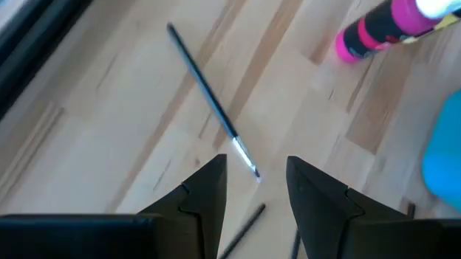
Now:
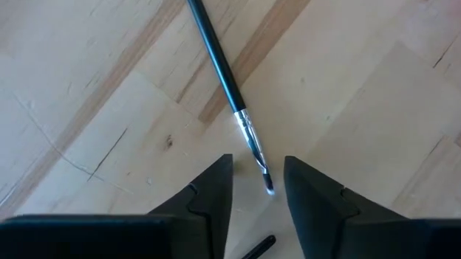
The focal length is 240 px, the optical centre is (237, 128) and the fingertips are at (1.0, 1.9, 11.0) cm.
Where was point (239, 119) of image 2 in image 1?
[235, 141]
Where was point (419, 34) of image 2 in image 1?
[319, 83]
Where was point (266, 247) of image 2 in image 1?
[259, 213]
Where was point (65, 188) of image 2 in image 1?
[138, 200]
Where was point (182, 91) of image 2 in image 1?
[201, 131]
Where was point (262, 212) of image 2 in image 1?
[254, 193]
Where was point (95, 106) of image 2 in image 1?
[151, 147]
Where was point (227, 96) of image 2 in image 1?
[227, 130]
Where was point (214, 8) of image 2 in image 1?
[212, 82]
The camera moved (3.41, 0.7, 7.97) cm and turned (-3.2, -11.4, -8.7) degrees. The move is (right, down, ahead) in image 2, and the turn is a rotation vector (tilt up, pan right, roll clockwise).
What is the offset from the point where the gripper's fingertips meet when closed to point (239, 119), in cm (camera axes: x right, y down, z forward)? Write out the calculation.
Same point in image 1: (235, 141)
Lens distortion: small
Without the rotation = (235, 141) rotated by (3.2, 11.4, 8.7) degrees = (282, 131)
Parallax in x = 282 - 239 = 43 px
Pixels from centre = 282 - 237 = 45 px
Depth = (focal length · move right - pixels from centre · move ahead) / parallax = (240 · 3.41 - 45 · 7.97) / 43 = (818.4 - 358.65) / 43 = 459.75 / 43 = 10.7 cm
Right of the camera = (x - centre x) · depth / focal length = (239 - 237) · 10.7 / 240 = 0.1 cm
Down from the camera = (y - centre y) · depth / focal length = (119 - 128) · 10.7 / 240 = -0.4 cm
Offset = (right, down, depth) - fingertips = (0.1, -0.4, 10.7) - (1.0, 1.9, 11.0) = (-0.9, -2.3, -0.3) cm
Would the fingertips close on that exact spot? no
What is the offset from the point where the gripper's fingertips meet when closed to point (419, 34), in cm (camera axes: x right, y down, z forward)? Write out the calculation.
Same point in image 1: (319, 83)
Lens distortion: small
Without the rotation = (319, 83) rotated by (3.2, 11.4, 8.7) degrees = (386, 82)
Parallax in y = 82 - 34 = 48 px
Pixels from centre = 82 - 128 = -46 px
Depth = (focal length · move down - pixels from centre · move ahead) / parallax = (240 · 0.7 - (-46) · 7.97) / 48 = (168 - (-366.62)) / 48 = 534.62 / 48 = 11.1 cm
Right of the camera = (x - centre x) · depth / focal length = (419 - 237) · 11.1 / 240 = 8.4 cm
Down from the camera = (y - centre y) · depth / focal length = (34 - 128) · 11.1 / 240 = -4.3 cm
Offset = (right, down, depth) - fingertips = (8.4, -4.3, 11.1) - (1.0, 1.9, 11.0) = (7.4, -6.2, 0.1) cm
Would the fingertips close on that exact spot? no
